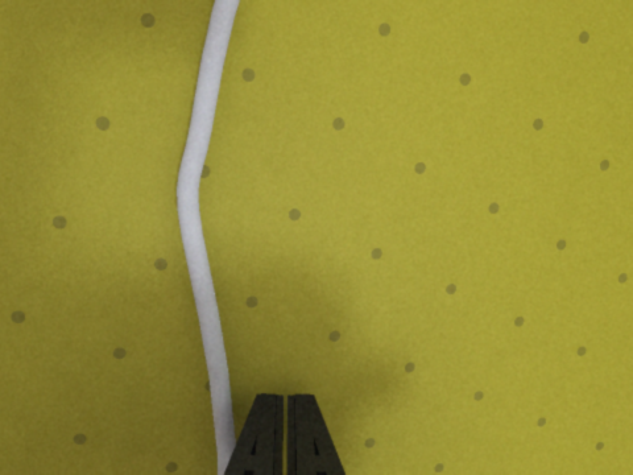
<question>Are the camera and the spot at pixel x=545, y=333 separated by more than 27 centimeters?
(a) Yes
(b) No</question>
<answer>b</answer>
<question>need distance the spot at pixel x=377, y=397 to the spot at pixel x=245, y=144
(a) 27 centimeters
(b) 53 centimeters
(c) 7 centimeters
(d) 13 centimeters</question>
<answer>c</answer>
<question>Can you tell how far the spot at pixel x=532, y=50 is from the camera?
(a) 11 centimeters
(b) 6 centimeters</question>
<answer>a</answer>
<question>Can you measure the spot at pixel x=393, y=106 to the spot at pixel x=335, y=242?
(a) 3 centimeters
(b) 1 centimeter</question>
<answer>a</answer>
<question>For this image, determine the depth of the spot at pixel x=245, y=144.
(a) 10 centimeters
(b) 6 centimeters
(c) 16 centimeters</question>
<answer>a</answer>
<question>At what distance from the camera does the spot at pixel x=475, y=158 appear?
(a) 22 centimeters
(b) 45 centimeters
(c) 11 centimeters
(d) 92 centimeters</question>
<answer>c</answer>
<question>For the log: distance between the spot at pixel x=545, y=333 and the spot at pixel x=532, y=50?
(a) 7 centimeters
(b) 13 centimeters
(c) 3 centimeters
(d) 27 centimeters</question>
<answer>a</answer>
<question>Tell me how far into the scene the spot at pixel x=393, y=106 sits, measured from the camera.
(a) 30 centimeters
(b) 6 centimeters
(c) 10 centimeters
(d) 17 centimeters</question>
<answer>c</answer>
